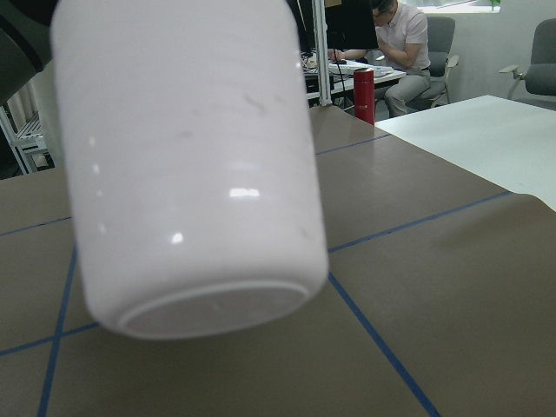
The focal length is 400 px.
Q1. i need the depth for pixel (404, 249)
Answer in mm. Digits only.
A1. 639

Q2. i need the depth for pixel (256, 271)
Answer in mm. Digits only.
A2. 103

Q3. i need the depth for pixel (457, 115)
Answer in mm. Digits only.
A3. 1454

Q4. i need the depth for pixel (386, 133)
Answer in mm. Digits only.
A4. 1100

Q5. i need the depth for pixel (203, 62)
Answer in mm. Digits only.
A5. 109

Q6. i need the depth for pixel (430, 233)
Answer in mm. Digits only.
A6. 667

